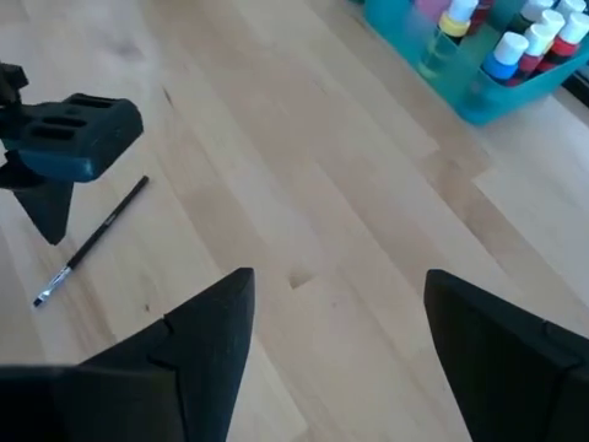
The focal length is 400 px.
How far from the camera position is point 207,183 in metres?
0.389

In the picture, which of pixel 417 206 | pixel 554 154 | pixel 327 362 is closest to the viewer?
pixel 327 362

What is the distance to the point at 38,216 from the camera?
239 millimetres

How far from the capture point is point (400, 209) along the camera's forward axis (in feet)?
1.310

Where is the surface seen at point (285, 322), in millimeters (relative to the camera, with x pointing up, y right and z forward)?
(-84, -7, 331)

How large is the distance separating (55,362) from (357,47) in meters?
0.476

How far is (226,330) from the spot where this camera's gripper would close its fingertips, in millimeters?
40

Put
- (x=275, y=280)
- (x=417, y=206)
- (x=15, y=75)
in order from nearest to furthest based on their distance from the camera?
(x=15, y=75) < (x=275, y=280) < (x=417, y=206)

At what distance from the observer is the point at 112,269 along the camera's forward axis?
13.27 inches

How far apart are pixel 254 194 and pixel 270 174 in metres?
0.028

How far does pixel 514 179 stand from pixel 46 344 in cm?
47.4

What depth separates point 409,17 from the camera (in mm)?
477

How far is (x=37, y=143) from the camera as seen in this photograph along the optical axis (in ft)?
0.602

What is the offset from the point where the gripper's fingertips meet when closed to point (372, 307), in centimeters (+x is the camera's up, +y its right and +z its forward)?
(-5.7, 5.4, 23.6)

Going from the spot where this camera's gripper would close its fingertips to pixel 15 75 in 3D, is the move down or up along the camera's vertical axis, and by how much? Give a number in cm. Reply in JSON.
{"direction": "up", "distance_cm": 9.6}

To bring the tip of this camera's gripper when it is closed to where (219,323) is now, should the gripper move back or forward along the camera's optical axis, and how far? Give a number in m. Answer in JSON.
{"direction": "back", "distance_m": 0.034}

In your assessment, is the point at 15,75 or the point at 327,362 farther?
the point at 327,362

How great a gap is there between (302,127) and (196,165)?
123 millimetres

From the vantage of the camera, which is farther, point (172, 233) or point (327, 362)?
point (172, 233)

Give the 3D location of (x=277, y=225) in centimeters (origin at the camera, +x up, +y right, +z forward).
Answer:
(-0.4, -1.5, 37.5)

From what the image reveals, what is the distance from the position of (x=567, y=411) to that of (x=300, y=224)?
0.324 metres

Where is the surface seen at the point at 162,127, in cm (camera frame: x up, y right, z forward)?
(9.7, -13.6, 41.6)

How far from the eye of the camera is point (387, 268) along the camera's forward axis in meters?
0.366

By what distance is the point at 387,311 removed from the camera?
34.5 centimetres

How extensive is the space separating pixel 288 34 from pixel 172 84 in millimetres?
169

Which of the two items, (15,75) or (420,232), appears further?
(420,232)

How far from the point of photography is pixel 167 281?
0.337m
